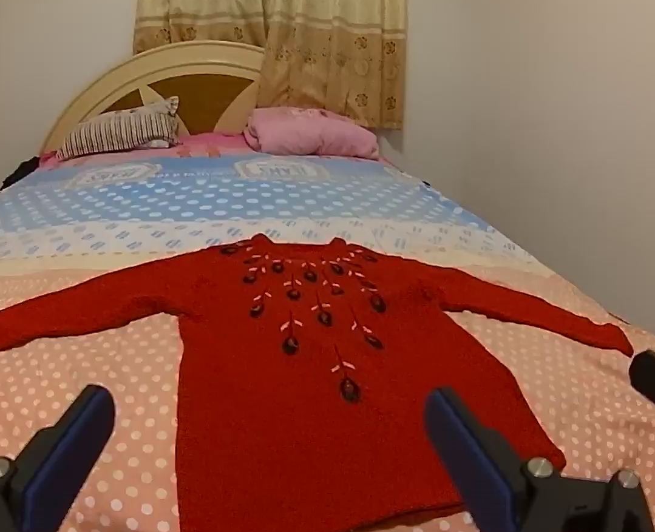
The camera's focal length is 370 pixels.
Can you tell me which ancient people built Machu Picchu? The Inca
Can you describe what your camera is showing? A red long-sleeved sweater lies spread out on a bed with pillows, a curved headboard and a curtain behind it, and dark gripper fingers show at the lower edge.
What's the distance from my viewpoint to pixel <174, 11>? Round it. Pixel <174, 11> sits about 1.5 meters away.
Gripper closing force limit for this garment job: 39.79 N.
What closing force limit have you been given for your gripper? My gripper closing force limit is 39.79 N.
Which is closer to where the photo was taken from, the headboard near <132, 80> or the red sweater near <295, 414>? The red sweater, by the look of it.
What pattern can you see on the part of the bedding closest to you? It has pale polka dots on a pinkish-peach background.
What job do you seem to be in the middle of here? Folding or laying out clothing
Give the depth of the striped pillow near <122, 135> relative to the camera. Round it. Looks like 1.5 meters.
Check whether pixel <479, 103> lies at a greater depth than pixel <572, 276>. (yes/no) yes
